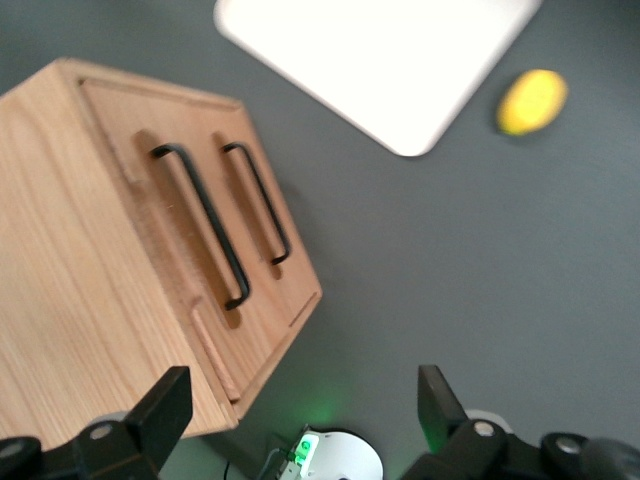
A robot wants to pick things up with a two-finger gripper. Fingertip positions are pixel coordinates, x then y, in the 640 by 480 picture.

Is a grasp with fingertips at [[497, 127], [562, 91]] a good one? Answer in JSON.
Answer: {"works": true}

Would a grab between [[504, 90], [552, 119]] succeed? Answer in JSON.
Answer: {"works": true}

